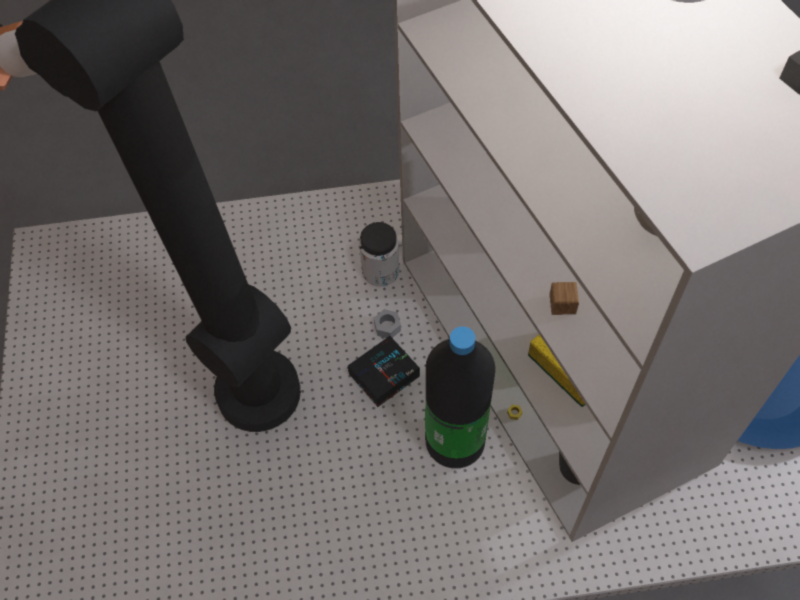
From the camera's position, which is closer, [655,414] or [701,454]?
[655,414]

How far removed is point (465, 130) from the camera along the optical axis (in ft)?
4.068

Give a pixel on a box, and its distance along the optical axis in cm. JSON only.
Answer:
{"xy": [383, 371], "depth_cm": 141.3}

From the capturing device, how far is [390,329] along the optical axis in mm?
1461

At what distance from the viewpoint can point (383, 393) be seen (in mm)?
1394

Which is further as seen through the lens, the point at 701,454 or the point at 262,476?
the point at 262,476

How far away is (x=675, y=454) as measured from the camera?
1.173 m

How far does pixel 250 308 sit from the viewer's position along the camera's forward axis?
120.1cm

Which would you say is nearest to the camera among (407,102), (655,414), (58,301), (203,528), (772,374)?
(655,414)

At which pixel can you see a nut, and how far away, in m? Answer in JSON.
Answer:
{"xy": [387, 317], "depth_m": 1.484}

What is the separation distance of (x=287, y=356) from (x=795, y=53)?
0.888 metres

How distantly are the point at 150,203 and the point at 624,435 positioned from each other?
1.828ft

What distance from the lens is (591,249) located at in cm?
93.5

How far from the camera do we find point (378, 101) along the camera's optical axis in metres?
2.823

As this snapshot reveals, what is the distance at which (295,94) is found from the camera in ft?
9.334

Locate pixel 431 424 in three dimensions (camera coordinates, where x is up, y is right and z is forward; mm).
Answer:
(-168, 43, 1274)

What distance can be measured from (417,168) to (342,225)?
0.277 m

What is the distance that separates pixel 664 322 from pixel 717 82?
0.708 feet

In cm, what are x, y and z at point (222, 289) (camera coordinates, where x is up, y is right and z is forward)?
(1.3, -21.3, 113.2)
